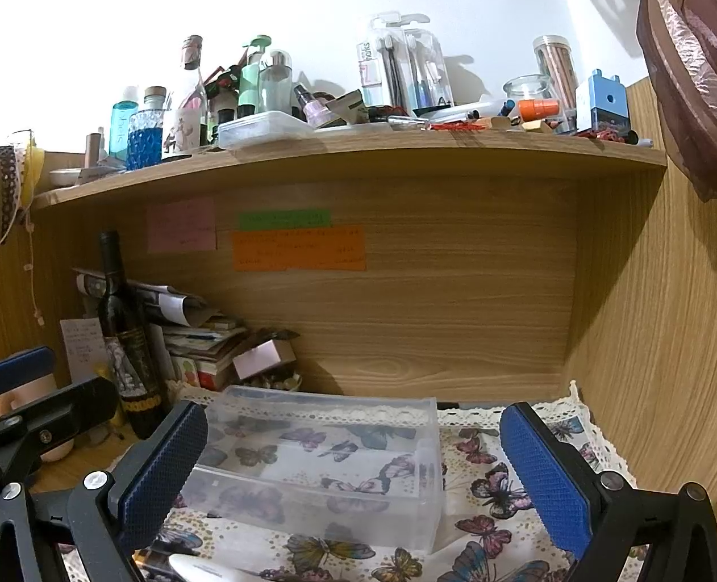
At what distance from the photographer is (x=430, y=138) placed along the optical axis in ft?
0.828

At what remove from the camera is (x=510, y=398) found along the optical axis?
50.9cm

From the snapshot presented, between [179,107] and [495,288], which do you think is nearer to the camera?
[179,107]

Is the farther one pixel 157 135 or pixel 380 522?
pixel 157 135

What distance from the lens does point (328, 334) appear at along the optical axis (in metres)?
0.534

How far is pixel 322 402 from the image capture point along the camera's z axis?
399 mm

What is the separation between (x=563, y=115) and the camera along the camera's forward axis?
0.872 ft

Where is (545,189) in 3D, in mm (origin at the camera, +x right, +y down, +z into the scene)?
(266, -148, 437)

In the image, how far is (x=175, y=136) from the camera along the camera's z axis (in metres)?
0.311

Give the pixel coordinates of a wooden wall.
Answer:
(703, 386)

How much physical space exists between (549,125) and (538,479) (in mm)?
291

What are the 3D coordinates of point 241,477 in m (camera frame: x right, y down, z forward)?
(-0.099, 0.157, 0.256)

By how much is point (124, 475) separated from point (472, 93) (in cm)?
55.7

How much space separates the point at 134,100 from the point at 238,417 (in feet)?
1.658

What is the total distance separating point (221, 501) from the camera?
10.61 inches

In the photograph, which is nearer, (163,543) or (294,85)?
(163,543)

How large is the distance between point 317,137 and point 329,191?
0.224 m

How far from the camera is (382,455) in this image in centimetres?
39.0
